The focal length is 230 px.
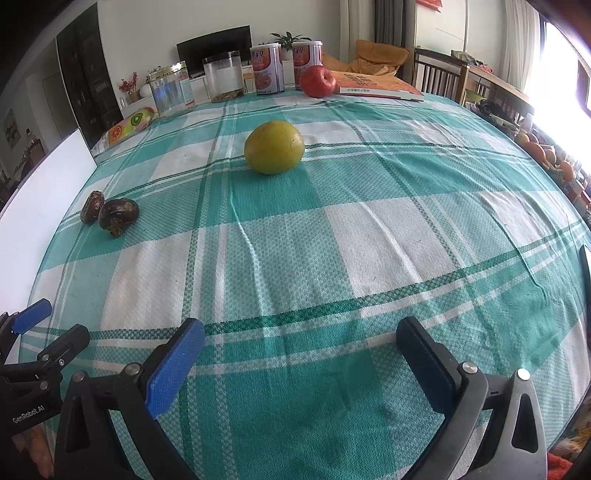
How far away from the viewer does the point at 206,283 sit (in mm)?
130

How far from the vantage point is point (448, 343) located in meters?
0.10

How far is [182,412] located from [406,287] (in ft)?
0.46

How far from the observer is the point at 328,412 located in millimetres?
85

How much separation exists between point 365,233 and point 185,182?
17.5cm

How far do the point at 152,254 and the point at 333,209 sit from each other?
0.14 metres

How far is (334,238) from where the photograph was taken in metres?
0.15

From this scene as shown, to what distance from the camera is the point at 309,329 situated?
0.11 metres

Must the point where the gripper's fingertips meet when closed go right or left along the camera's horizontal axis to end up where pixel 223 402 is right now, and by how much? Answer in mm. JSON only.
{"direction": "left", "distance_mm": 38}

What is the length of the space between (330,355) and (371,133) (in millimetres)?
257

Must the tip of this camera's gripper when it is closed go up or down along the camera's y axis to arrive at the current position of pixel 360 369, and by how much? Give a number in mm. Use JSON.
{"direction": "down", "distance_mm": 19}

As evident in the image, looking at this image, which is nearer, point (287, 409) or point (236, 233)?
point (287, 409)

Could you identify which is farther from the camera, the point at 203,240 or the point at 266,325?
the point at 203,240

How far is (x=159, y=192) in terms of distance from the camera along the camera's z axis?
193 millimetres

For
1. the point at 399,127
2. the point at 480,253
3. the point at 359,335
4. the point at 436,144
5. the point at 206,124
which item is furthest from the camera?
the point at 206,124

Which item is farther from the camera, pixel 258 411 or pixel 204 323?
pixel 204 323

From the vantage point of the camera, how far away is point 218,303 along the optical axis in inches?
4.78

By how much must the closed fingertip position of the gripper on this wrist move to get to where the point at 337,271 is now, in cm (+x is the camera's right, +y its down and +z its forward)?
(2.1, -2.7, 0.2)

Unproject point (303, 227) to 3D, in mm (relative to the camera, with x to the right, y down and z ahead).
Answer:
(3, -18, 154)

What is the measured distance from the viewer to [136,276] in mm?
135

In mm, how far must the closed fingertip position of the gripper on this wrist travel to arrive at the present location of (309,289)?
18

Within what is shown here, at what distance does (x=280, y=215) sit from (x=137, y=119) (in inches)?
18.57

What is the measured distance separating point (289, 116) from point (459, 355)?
0.34 m

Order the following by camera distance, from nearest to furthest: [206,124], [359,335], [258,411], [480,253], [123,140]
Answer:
[258,411] < [359,335] < [480,253] < [206,124] < [123,140]

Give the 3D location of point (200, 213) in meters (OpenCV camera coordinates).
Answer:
(-0.079, -0.032, 0.168)

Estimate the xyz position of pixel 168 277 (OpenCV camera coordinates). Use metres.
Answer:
(-0.088, 0.015, 0.134)

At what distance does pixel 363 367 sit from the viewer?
0.320 ft
